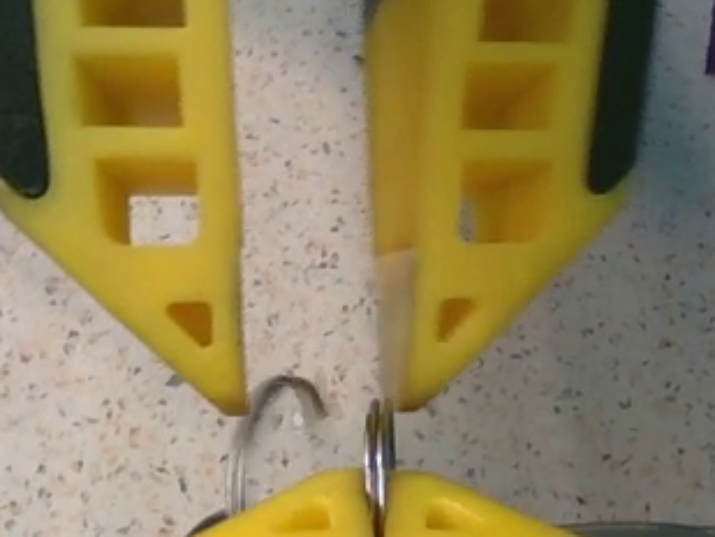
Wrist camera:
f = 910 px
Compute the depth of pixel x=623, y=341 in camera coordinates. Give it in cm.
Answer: 28.1
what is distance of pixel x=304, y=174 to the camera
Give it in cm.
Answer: 29.0
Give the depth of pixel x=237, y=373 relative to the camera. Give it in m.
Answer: 0.106
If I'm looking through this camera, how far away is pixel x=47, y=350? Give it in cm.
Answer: 25.8
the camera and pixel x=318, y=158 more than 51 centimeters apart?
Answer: no
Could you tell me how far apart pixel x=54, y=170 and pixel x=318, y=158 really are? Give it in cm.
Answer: 19.9
